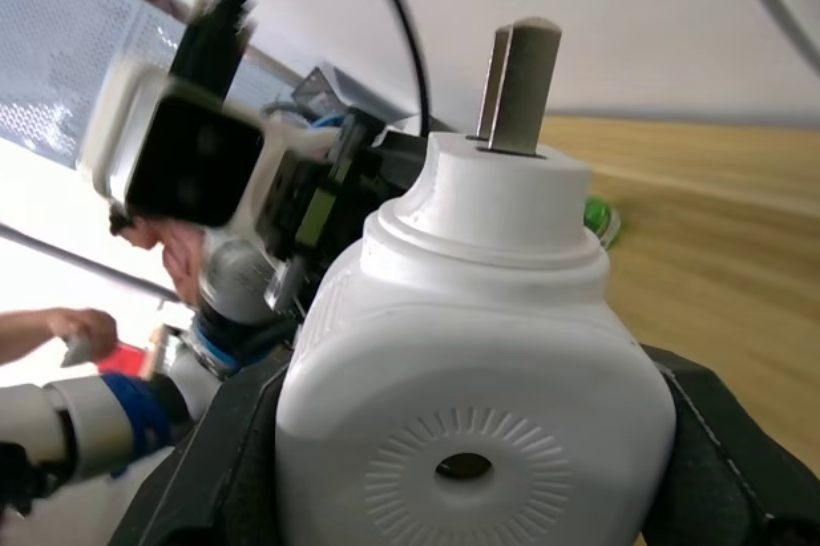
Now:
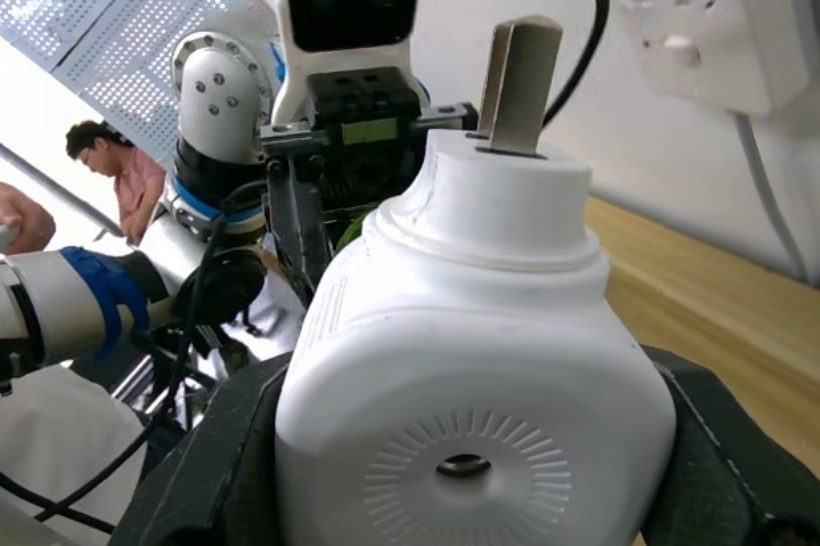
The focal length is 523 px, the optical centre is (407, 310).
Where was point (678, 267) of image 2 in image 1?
[722, 163]
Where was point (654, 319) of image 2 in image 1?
[709, 227]
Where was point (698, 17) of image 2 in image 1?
out of view
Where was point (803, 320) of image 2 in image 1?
out of view
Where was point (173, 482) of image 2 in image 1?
on the gripper
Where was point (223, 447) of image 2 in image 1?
on the gripper
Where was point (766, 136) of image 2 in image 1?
out of view
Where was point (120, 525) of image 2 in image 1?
on the gripper
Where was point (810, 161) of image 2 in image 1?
out of view
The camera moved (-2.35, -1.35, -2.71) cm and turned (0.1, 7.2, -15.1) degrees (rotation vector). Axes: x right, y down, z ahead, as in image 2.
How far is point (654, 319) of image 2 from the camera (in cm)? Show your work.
Match in image 1: (709, 227)
Lens distortion: small
Without the rotation = (709, 227) rotated by (-0.1, -7.2, 15.1) degrees = (638, 301)
Shift in y = 301 − 319 = -18 px
Pixels from centre = 301 − 310 = -9 px
Depth = (focal length × move down − pixels from centre × move ahead) ÷ shift = (523 × (-1.35) − (-9) × (-2.71)) ÷ (-18) = (-706.05 − 24.39) ÷ (-18) = -730.44 ÷ (-18) = 40.6 cm
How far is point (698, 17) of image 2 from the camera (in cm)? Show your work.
Match in image 1: out of view, so can't triangulate
Depth ≈ 24.4 cm
